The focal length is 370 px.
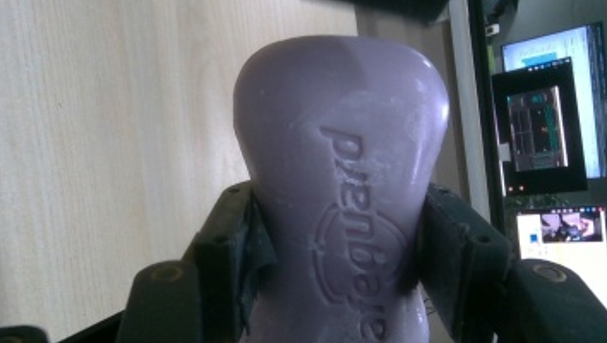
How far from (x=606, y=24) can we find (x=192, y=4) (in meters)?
3.835

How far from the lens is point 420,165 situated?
2.83 inches

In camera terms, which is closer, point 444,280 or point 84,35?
point 444,280

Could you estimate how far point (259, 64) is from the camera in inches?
2.78

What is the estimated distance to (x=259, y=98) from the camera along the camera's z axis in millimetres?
69

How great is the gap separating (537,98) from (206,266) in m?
2.036

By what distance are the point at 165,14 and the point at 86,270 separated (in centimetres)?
15.2

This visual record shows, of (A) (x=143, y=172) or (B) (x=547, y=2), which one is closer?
(A) (x=143, y=172)

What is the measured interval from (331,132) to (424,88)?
2.0 cm

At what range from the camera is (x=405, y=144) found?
0.070 meters

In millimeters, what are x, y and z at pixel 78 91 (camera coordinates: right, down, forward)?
(-104, -37, 172)

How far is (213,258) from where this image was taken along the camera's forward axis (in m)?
0.064

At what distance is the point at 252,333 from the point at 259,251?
2.0cm

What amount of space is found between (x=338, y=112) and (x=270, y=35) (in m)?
0.292

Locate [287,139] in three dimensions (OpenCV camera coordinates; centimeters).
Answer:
(-0.3, -0.6, 6.8)

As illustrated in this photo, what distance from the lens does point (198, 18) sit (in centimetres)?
25.1

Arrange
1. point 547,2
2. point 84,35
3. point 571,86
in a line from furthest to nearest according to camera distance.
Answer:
1. point 547,2
2. point 571,86
3. point 84,35

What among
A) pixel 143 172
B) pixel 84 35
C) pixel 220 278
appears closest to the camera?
pixel 220 278

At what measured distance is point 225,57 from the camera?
27.3 cm

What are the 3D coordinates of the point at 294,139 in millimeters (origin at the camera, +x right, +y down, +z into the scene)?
(-2, -6, 68)

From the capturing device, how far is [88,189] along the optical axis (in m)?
0.171

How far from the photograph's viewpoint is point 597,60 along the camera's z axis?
9.457ft
